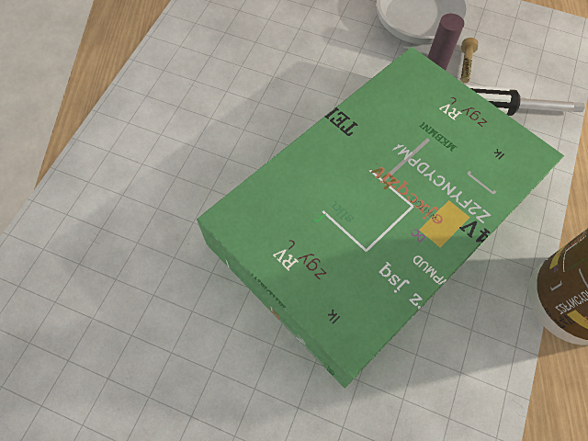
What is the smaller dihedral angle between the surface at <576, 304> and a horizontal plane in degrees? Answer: 90
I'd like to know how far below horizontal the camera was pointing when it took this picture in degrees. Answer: 65
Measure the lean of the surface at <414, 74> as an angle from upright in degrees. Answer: 90
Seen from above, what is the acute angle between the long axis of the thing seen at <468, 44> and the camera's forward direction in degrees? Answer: 13
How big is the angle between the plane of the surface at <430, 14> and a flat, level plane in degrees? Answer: 0
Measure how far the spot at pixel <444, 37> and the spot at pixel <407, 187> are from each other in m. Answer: 0.16
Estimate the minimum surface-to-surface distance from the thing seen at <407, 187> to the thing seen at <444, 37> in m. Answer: 0.03
